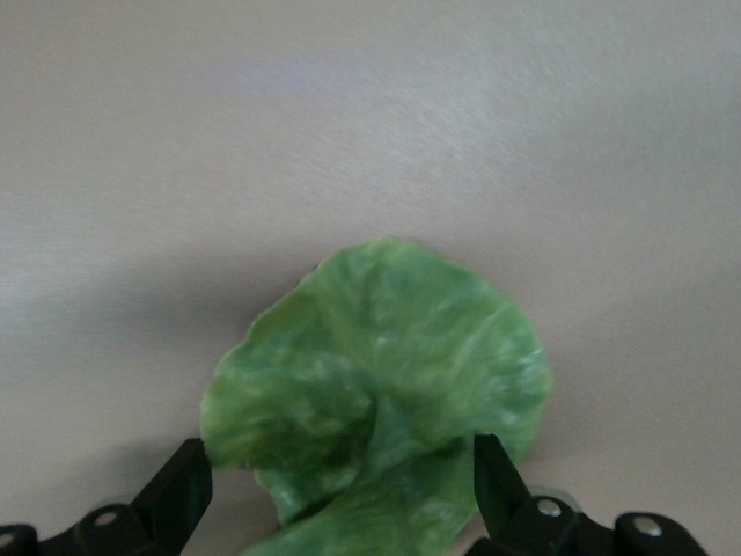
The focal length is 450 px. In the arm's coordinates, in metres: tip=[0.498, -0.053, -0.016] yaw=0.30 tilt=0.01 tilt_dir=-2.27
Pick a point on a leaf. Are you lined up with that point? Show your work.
Leaf: pixel (359, 388)
Going straight down, the gripper lands at: (343, 442)
Offset right in the picture: about 0.007 m
Offset up in the picture: about 0.023 m
Picture right, in the arm's axes = (cos(yaw), sin(yaw)) = (cos(0.30), sin(0.30)) = (0.955, 0.296)
Picture up, in the arm's axes = (-sin(yaw), cos(yaw)) = (-0.296, 0.955)
Move = offset right * picture right + offset up * picture up = 0.007 * (0.955, 0.296) + 0.023 * (-0.296, 0.955) = (0.000, 0.024) m
New position = tip + move = (0.498, -0.053) + (0.000, 0.024) = (0.498, -0.029) m
Distance to move = sqrt(0.000^2 + 0.024^2) = 0.024 m
Lined up (within 0.02 m)? 0.024 >= 0.02, so no
